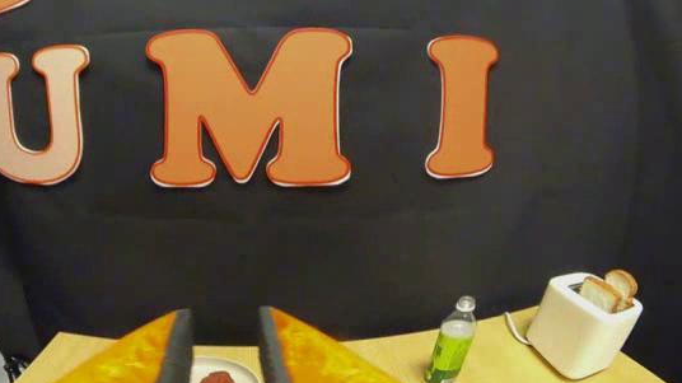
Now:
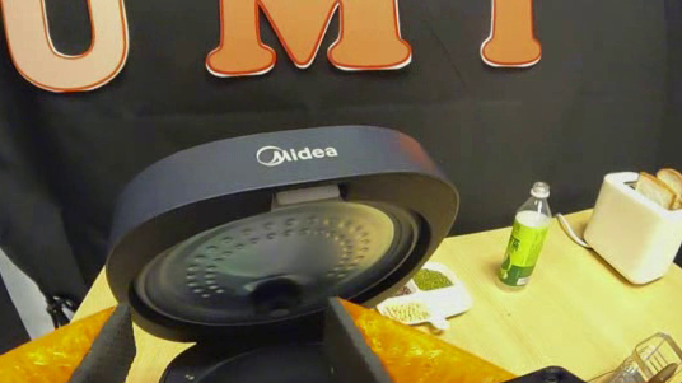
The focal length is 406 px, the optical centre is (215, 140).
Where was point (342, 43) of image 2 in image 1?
[281, 160]
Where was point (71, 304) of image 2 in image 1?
[26, 364]
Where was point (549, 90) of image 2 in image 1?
[498, 197]
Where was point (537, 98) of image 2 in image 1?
[485, 206]
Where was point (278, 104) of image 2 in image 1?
[217, 214]
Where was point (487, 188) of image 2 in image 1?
[429, 290]
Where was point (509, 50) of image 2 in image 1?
[456, 161]
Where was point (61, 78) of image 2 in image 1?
[23, 170]
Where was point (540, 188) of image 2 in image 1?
[466, 303]
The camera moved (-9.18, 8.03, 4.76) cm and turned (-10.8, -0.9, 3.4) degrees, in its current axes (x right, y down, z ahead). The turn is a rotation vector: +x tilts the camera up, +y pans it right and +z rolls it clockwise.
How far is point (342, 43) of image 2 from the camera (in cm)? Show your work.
Match in image 1: (281, 160)
Lens distortion: too large to triangulate
Depth: about 63.7 cm
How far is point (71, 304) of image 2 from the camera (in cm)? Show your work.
Match in image 1: (26, 364)
Lens distortion: too large to triangulate
Depth: about 110.5 cm
